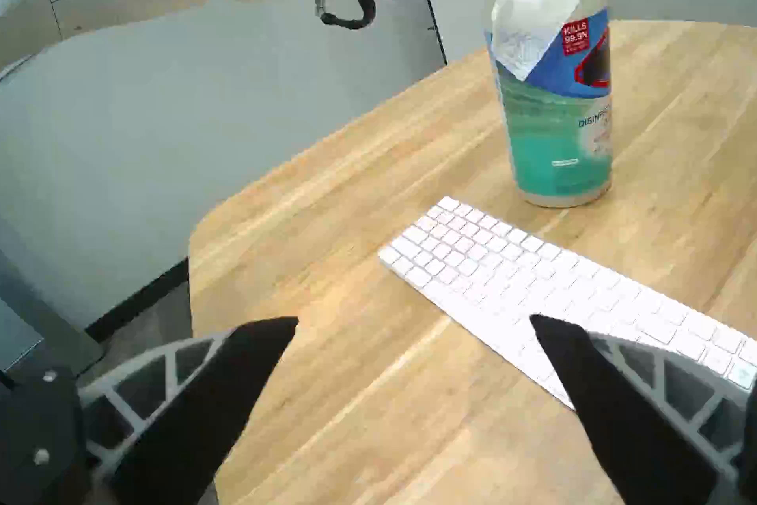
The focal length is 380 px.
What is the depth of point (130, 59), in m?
1.407
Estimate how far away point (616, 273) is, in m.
0.304
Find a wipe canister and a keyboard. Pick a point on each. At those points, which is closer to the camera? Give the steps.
Wipe canister: at (545, 17), depth ≈ 26.8 cm
Keyboard: at (482, 269), depth ≈ 35.7 cm
Comparison: 26.8 < 35.7
Closer to the camera: wipe canister
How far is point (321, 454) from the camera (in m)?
0.273
